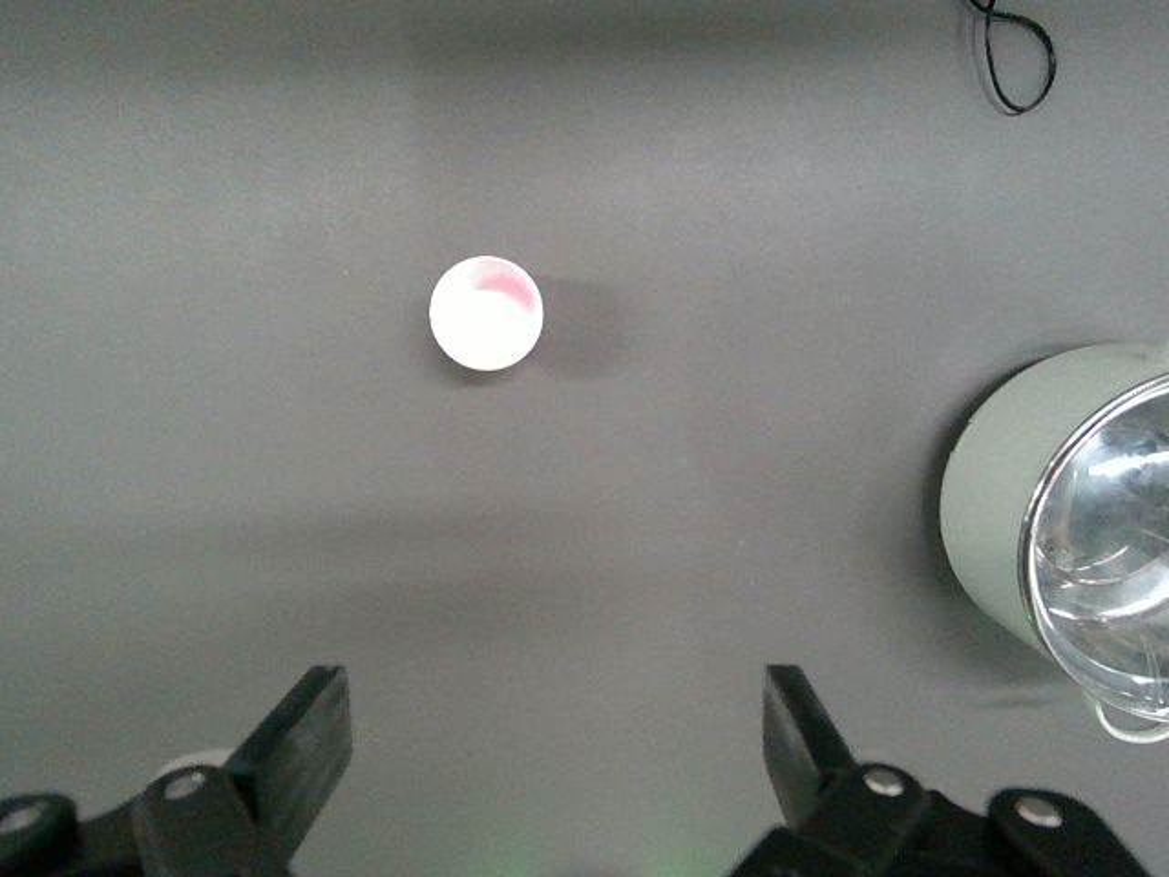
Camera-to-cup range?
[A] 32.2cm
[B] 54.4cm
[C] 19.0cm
B
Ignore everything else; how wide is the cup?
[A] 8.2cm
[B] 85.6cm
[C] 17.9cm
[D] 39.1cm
A
